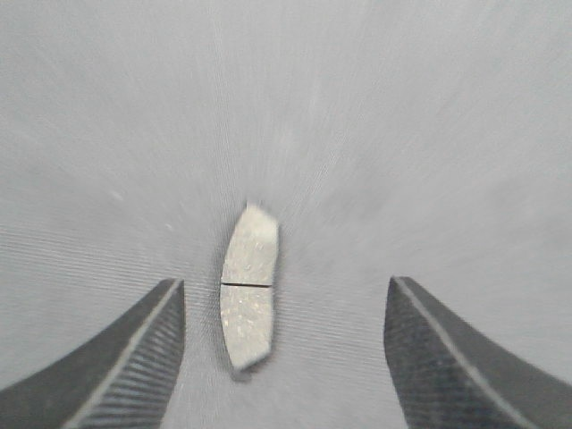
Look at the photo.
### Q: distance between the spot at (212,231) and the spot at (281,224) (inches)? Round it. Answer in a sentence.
The spot at (212,231) and the spot at (281,224) are 2 inches apart.

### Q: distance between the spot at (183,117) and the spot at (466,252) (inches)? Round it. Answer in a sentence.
The spot at (183,117) and the spot at (466,252) are 9 inches apart.

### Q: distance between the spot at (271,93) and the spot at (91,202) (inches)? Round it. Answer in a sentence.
The spot at (271,93) and the spot at (91,202) are 6 inches apart.

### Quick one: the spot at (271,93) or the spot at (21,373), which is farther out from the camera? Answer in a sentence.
Of the two, the spot at (21,373) and the spot at (271,93), the farther is the spot at (271,93).

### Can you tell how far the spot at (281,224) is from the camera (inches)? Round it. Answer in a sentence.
From the lens, the spot at (281,224) is about 12 inches away.

